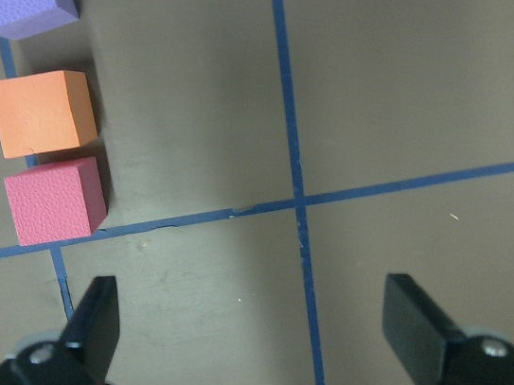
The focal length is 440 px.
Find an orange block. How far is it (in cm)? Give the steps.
Location: (44, 113)
Edge pixels: (36, 75), (48, 150)
Size in pixels = √((48 − 36)² + (150 − 75)²) = 76 px
True size ≈ 5.9 cm
Distance = focal length × true size / size in pixels = 440 × 5.9 / 76 = 34.2 cm
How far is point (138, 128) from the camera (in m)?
0.405
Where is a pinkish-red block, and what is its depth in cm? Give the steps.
Location: (56, 199)
Edge pixels: (11, 211), (101, 192)
Size in pixels = √((101 − 11)² + (211 − 192)²) = 92 px
True size ≈ 7.6 cm
Distance = focal length × true size / size in pixels = 440 × 7.6 / 92 = 36.3 cm
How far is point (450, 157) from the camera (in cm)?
41.7
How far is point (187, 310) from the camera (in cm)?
44.5
